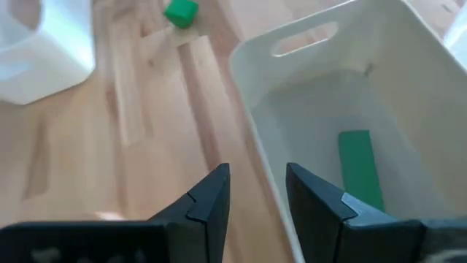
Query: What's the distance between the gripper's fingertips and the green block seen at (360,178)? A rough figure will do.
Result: about 13 cm
